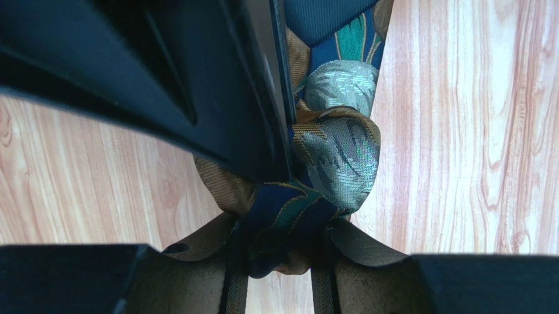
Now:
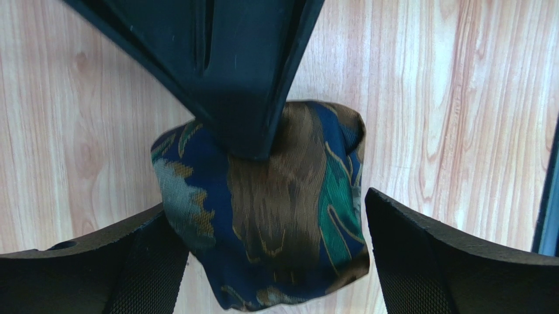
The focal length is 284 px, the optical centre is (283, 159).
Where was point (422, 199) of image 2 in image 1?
[487, 207]
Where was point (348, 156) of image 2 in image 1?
moved
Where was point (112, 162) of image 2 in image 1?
[188, 193]
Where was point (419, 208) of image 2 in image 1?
[483, 217]
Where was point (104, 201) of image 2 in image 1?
[185, 226]
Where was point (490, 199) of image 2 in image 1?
out of view
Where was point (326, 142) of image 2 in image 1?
moved
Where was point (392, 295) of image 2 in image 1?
on the gripper
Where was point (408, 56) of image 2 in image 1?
[461, 65]
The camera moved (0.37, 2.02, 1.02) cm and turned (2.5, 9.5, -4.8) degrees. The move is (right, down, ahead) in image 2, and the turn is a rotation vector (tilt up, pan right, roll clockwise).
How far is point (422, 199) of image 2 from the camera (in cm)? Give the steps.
In image 1: (487, 207)
Lens distortion: small
Corrected for the turn = (487, 207) rotated by (-2.5, -9.5, 4.8) degrees = (420, 228)
Disparity in y = 228 - 199 = 29 px
Pixels from centre = 228 - 159 = 69 px
Depth = (focal length * move down - pixels from centre * move ahead) / disparity = (284 * 2.02 - 69 * 1.02) / 29 = (573.68 - 70.38) / 29 = 503.3 / 29 = 17.4 cm
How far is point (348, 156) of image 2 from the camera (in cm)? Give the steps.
In image 1: it moved, so can't triangulate
Estimated depth ~ 9.6 cm
